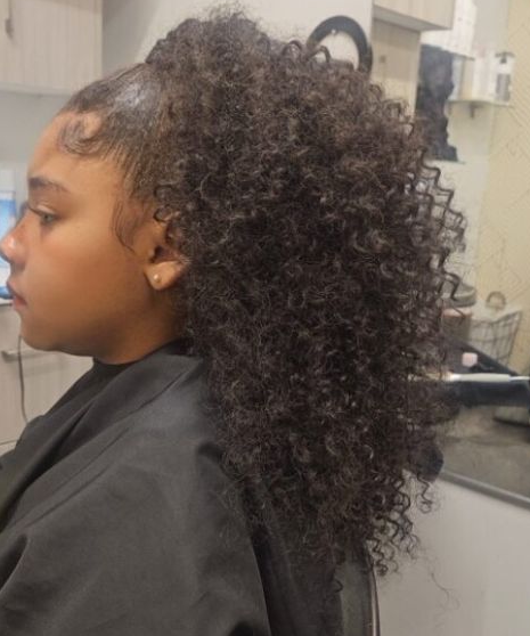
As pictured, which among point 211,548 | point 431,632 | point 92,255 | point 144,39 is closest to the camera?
point 211,548

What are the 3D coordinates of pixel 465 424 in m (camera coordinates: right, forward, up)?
(0.45, 1.50, -0.24)

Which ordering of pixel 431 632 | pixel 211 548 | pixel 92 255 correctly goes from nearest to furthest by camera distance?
pixel 211 548 → pixel 92 255 → pixel 431 632

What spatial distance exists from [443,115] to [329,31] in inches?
14.5

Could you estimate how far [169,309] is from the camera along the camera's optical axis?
0.69 m

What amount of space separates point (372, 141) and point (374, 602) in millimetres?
476

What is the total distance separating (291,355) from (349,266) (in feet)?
0.32

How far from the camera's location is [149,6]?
2.17 metres

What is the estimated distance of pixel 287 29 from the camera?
5.88ft

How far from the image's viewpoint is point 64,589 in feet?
1.75

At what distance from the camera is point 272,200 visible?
0.58 m

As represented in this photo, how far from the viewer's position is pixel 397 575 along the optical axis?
4.89 ft

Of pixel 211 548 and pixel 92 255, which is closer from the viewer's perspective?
pixel 211 548

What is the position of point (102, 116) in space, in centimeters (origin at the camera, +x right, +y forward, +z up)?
(-16, 64, 19)

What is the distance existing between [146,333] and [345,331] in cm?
22

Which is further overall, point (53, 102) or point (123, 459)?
point (53, 102)

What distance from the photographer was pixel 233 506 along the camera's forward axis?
0.57 meters

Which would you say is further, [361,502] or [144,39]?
[144,39]

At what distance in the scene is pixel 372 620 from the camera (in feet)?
2.26

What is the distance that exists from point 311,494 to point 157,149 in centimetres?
36

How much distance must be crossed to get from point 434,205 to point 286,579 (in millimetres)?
389

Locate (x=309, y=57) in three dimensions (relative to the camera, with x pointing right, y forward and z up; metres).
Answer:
(0.04, 0.64, 0.25)

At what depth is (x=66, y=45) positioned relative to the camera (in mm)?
2011
